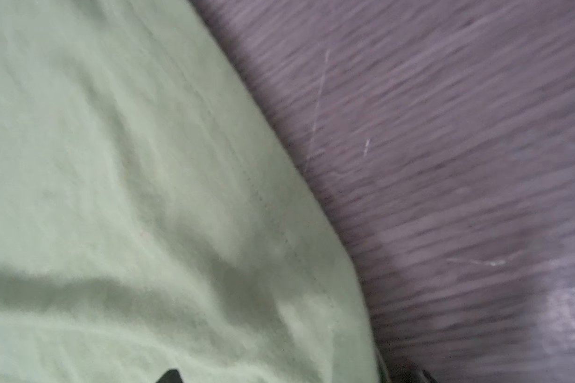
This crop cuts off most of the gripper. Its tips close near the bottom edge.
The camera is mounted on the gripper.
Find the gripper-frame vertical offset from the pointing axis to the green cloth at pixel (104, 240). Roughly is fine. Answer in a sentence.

Nudge it 24mm up.

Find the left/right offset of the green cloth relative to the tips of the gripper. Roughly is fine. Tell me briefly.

72mm to the left, roughly.

